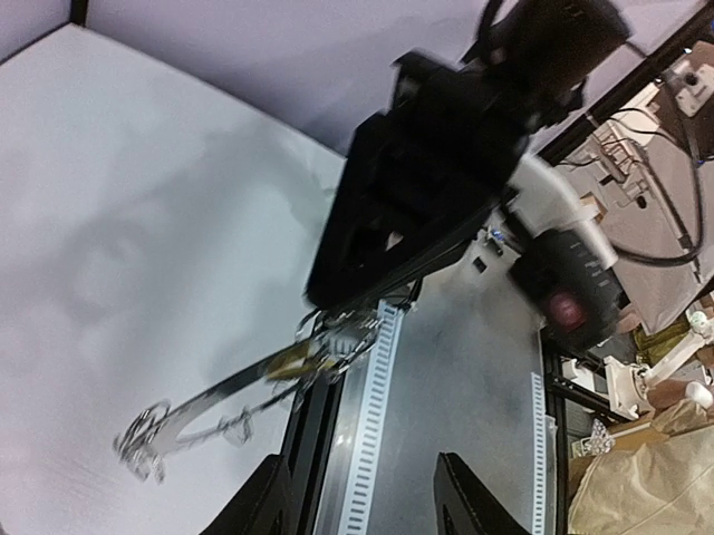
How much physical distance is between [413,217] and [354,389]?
0.375m

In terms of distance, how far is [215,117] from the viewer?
608 mm

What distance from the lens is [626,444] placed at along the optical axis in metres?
1.817

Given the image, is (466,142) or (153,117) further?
(153,117)

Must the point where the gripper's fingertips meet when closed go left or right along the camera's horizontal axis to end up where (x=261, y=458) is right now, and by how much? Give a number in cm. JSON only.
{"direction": "left", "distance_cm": 9.9}

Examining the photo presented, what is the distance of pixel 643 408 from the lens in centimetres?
73.6

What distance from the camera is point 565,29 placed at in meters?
0.135

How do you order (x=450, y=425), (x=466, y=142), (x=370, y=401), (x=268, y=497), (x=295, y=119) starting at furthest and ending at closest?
(x=295, y=119), (x=450, y=425), (x=370, y=401), (x=466, y=142), (x=268, y=497)

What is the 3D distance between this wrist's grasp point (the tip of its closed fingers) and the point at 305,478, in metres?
0.359

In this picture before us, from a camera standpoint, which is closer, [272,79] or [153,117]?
[153,117]

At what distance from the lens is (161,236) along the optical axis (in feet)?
1.486

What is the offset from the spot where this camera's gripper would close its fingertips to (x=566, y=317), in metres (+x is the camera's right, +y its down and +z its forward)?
(0.092, -0.033, 0.055)

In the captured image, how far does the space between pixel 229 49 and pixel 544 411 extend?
0.935 metres

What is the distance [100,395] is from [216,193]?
0.323 metres

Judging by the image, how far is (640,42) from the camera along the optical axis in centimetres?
45.6

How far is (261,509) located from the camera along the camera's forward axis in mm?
66

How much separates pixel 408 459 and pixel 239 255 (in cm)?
35.9

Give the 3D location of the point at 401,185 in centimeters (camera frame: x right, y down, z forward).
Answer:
(2.2, -3.5, 15.8)

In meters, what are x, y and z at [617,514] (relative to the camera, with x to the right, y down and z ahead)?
(0.585, 0.534, 0.568)

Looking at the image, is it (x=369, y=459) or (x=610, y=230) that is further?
(x=610, y=230)

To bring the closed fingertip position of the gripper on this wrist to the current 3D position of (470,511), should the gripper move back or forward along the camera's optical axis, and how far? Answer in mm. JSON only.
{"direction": "back", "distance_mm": 31}

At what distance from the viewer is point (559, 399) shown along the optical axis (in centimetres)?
69.5

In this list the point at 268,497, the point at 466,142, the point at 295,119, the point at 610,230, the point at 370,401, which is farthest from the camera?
the point at 610,230

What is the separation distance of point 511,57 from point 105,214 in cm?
47.8

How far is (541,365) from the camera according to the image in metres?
0.720

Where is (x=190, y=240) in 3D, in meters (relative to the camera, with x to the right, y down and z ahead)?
(-0.208, -0.038, 0.472)

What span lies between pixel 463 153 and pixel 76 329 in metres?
0.414
